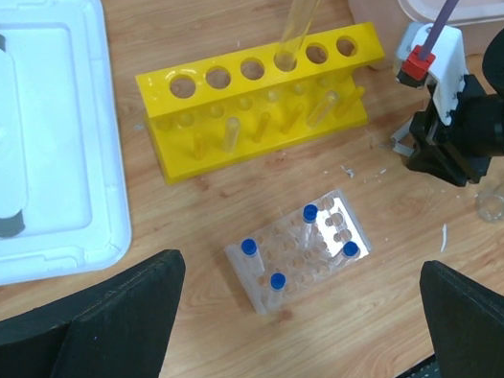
Query: Which half of the frame is the worse place to drop a tool that must not touch the white lid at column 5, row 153, left or right?
(A) left
(B) right
Result: (A)
Query: To get the white lid out of the picture by the shortest sideways route, do I slide it right or left?
(A) right
(B) left
Result: (B)
